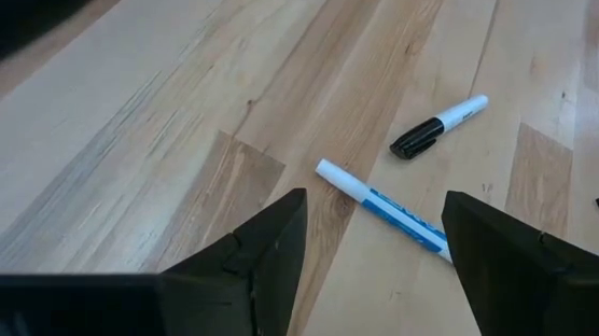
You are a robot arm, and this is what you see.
**On which side of the black-capped white marker @ (419, 138) do the gripper's jaws appear in the photo, left or right?**
left

**In the image, should the black-capped white marker @ (419, 138) move up or down to reach the blue marker @ (376, 201)?**
down

